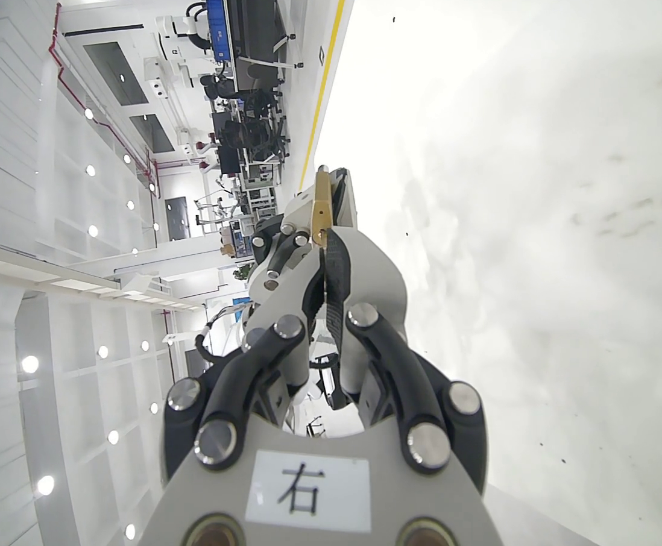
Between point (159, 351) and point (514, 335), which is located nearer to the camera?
point (514, 335)

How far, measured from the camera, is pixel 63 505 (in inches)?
106.35

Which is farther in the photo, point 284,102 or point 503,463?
point 284,102

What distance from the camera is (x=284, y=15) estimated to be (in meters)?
3.009

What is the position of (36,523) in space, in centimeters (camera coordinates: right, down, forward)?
(-267.2, 232.0, 230.7)

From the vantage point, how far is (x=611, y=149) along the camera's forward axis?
143 mm

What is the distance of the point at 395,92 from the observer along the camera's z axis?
30.2 cm

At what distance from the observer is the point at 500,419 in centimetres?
29.5

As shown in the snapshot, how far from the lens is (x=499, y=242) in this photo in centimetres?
23.3

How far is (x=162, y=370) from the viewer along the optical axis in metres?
5.576

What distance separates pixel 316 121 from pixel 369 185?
283.8cm

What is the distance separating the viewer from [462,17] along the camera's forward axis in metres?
0.199

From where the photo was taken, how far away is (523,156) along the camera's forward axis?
19.2cm

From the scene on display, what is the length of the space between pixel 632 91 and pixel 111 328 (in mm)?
5485

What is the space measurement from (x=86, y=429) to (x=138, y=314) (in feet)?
7.025

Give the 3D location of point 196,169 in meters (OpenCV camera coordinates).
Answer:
(-2.842, -2.232, 5.867)

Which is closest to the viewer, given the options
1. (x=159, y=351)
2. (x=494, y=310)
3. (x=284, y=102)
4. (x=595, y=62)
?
(x=595, y=62)

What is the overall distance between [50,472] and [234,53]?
464.6cm

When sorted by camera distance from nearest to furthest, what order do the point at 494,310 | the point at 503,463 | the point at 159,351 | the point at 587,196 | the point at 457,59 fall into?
the point at 587,196
the point at 457,59
the point at 494,310
the point at 503,463
the point at 159,351

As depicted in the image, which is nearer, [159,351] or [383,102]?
[383,102]

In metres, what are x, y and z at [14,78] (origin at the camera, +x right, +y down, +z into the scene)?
(-3.598, -2.188, 2.605)

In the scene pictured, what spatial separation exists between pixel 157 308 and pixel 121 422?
221.0 cm

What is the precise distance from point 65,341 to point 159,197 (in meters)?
3.607
